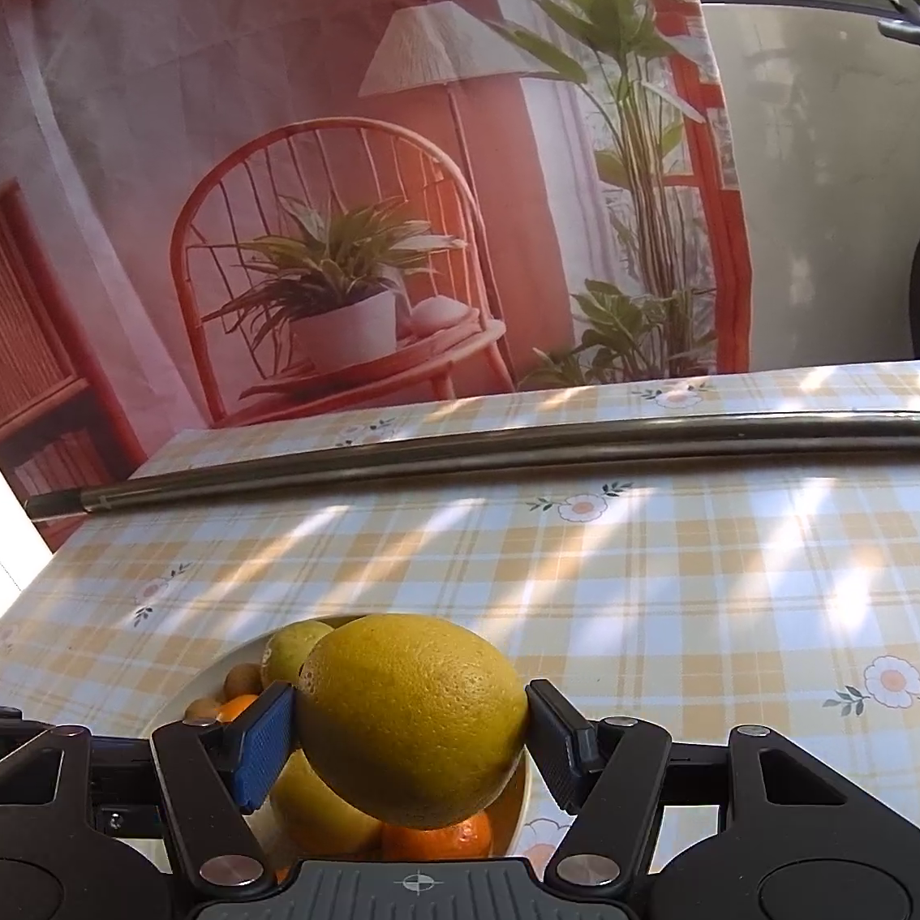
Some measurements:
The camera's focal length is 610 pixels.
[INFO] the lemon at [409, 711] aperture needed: 0.05 m
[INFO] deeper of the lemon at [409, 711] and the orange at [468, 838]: the orange
